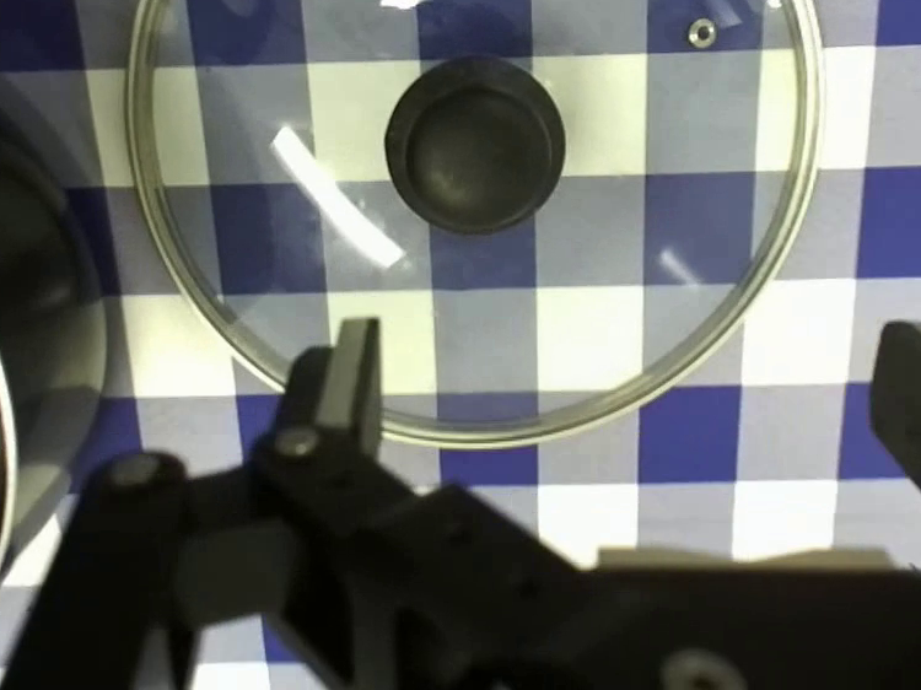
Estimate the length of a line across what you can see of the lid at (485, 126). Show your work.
Real span ≈ 24.7 cm
Endpoints: (128, 126), (819, 126)
Span in the image = 819 − 128 = 691 px
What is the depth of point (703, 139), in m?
0.325
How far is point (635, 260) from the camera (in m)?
0.339
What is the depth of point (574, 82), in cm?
32.0
